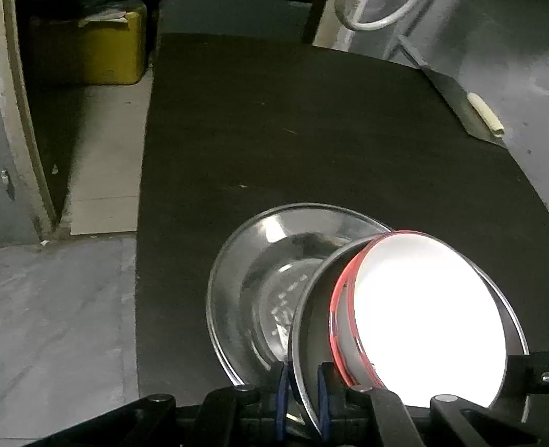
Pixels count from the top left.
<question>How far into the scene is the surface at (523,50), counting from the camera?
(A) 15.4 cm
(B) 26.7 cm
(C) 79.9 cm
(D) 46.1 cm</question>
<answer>(D) 46.1 cm</answer>
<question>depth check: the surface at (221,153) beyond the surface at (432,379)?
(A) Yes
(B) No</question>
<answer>(A) Yes</answer>
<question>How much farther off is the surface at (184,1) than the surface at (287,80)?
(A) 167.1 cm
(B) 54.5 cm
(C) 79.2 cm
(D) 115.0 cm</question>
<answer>(B) 54.5 cm</answer>
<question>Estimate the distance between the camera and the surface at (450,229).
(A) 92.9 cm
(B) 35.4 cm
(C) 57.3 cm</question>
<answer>(B) 35.4 cm</answer>
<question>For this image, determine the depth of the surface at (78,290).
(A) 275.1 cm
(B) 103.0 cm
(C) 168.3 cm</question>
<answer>(B) 103.0 cm</answer>
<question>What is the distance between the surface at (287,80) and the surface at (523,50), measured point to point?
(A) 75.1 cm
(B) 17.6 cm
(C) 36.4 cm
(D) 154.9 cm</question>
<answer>(C) 36.4 cm</answer>
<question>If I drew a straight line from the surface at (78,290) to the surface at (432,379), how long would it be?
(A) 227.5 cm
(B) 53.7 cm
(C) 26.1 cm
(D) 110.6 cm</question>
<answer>(D) 110.6 cm</answer>
